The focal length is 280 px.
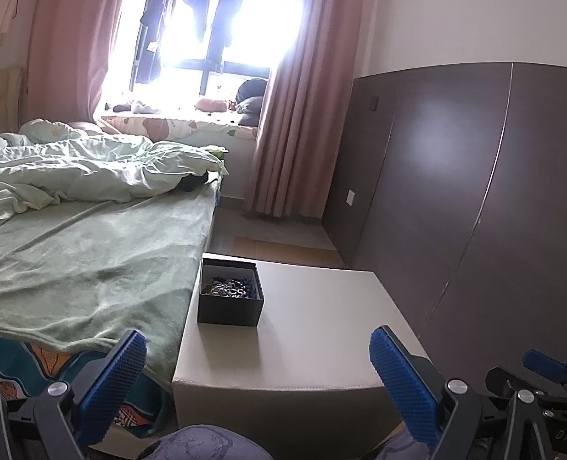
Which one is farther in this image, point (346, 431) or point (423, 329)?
point (423, 329)

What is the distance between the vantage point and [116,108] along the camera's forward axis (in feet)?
6.777

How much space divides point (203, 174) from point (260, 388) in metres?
0.923

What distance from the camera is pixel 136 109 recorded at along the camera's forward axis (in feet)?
6.633

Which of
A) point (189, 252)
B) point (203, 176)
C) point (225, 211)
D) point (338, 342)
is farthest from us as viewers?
point (225, 211)

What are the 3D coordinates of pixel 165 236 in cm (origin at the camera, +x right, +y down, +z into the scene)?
(-29.9, 1.5, 67.7)

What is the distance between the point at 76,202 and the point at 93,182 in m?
0.093

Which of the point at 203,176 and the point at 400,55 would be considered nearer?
the point at 203,176

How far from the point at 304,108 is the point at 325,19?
711 mm

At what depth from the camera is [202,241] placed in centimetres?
73.5

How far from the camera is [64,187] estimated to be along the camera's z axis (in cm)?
73.4

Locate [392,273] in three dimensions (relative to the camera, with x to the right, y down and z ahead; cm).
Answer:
(50.4, 19.1, 122.2)

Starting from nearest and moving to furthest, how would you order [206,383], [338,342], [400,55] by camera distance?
[206,383]
[338,342]
[400,55]

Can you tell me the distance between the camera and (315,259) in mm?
1740

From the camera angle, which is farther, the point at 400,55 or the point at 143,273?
the point at 400,55

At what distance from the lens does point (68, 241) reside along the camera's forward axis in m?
0.540

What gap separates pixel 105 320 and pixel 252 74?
9.324 feet

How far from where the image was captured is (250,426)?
1.201 feet

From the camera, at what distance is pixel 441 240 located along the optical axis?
0.925 m

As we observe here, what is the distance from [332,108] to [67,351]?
2.005 m

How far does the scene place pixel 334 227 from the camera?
2.019m

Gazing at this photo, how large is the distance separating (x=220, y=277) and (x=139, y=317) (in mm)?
175

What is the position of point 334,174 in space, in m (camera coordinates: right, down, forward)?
(0.396, -0.429, 2.111)
